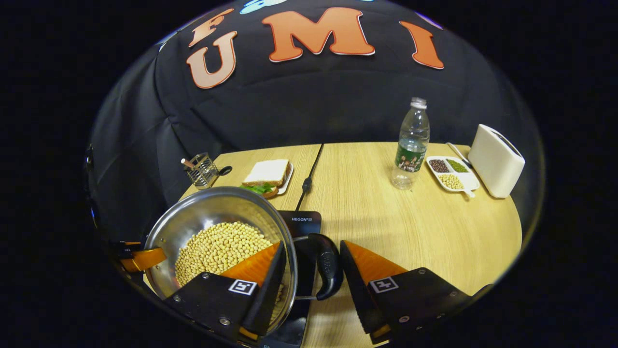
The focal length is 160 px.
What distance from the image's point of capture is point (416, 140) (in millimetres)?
216

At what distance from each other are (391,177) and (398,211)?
0.324ft

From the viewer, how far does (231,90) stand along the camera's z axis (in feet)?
1.59

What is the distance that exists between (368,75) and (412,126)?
0.40 metres

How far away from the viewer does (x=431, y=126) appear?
1.646 feet

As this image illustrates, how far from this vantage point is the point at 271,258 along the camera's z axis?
11.1 centimetres

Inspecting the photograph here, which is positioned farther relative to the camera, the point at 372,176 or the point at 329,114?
the point at 329,114

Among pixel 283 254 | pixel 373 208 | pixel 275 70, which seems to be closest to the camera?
pixel 283 254

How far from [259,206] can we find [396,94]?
650 millimetres

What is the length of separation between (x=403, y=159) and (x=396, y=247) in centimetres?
18.3

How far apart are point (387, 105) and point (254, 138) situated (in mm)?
603

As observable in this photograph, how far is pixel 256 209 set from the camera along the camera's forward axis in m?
0.20

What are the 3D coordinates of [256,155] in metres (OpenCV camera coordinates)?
(-0.189, -0.087, 0.515)

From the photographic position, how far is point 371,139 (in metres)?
0.62

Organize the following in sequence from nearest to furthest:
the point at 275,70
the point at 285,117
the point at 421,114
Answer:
the point at 421,114 < the point at 275,70 < the point at 285,117

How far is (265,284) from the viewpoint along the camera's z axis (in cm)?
7.3

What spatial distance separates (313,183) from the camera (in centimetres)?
35.6

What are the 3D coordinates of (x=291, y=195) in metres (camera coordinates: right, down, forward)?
(-0.042, 0.043, 0.334)

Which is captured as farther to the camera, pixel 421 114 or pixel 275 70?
pixel 275 70

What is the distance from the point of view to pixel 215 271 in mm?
156

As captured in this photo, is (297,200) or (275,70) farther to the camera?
(275,70)

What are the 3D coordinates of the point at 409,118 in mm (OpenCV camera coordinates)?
(173, -118, 209)

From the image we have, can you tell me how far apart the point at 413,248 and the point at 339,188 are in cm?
20.6
